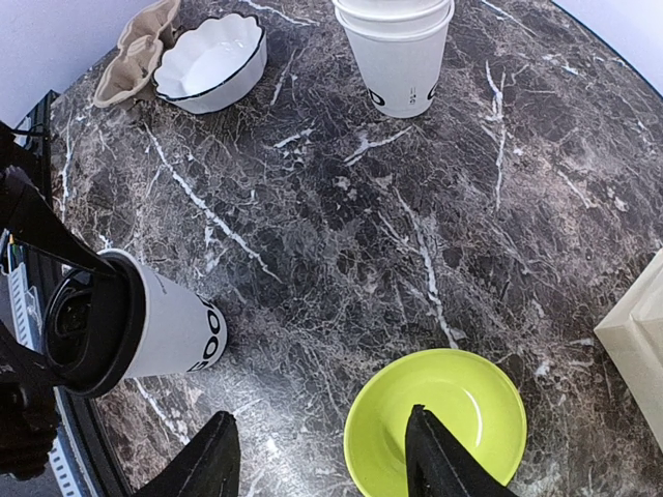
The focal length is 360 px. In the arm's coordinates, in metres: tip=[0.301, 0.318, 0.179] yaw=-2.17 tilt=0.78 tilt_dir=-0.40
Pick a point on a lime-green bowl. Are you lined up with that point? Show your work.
Lime-green bowl: at (459, 385)
Going straight down, the gripper lands at: (361, 393)
Offset right in the picture ≈ 0.066 m
Offset up in the picture ≈ -0.001 m
Picture right, in the arm's axes = (cos(yaw), sin(yaw)) = (cos(-2.17), sin(-2.17)) = (-0.564, -0.826)
Picture up, in the arm's axes = (-sin(yaw), cos(yaw)) = (0.826, -0.564)
Move = offset right × picture right + offset up × picture up = 0.066 × (-0.564, -0.826) + (-0.001) × (0.826, -0.564) = (-0.038, -0.054) m
Goal = tip + move = (0.301, 0.318) + (-0.038, -0.054) = (0.263, 0.264) m
Length of the move = √((-0.038)² + (-0.054)²) = 0.066 m
Lined up (within 0.02 m)? 0.066 ≥ 0.02, so no
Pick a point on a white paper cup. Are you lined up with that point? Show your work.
White paper cup: at (399, 64)
Going straight down, the gripper lands at: (361, 393)
Offset right in the picture ≈ 0.041 m
Offset up in the picture ≈ 0.220 m
Picture right, in the arm's axes = (cos(yaw), sin(yaw)) = (cos(-2.17), sin(-2.17)) = (-0.564, -0.826)
Picture up, in the arm's axes = (-sin(yaw), cos(yaw)) = (0.826, -0.564)
Move = offset right × picture right + offset up × picture up = 0.041 × (-0.564, -0.826) + 0.220 × (0.826, -0.564) = (0.159, -0.158) m
Goal = tip + move = (0.301, 0.318) + (0.159, -0.158) = (0.460, 0.160) m
Length of the move = √(0.159² + (-0.158)²) = 0.224 m
Lined up (within 0.02 m)? 0.224 ≥ 0.02, so no
